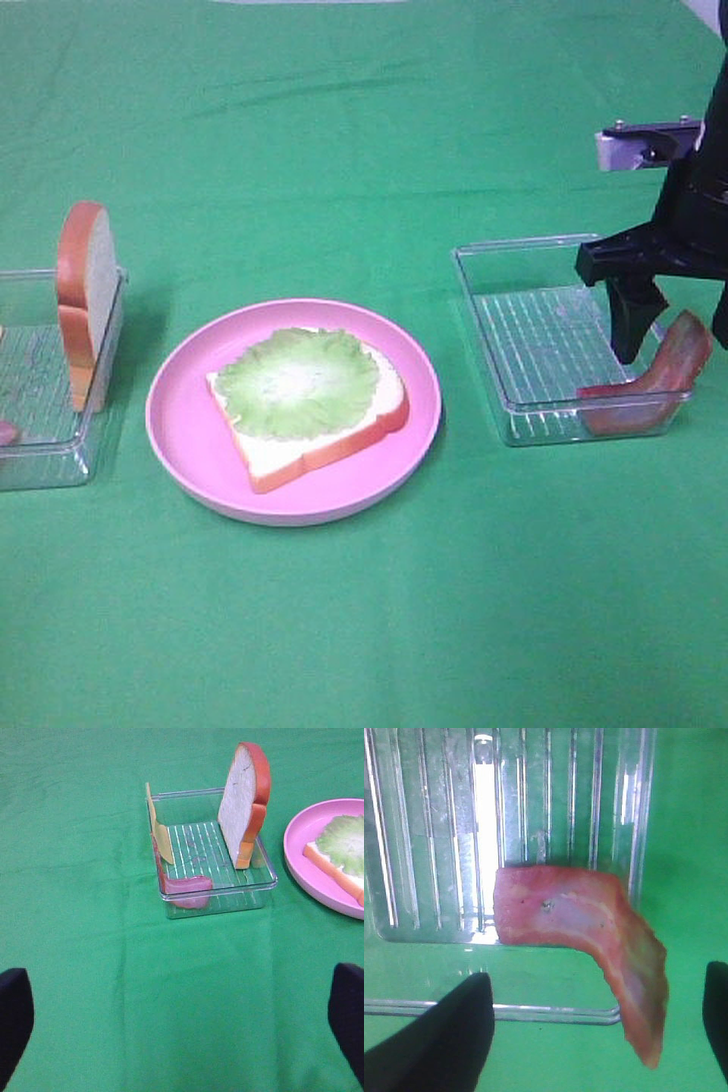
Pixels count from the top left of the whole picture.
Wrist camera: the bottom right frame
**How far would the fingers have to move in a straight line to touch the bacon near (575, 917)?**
About 67 mm from the bacon near (575, 917).

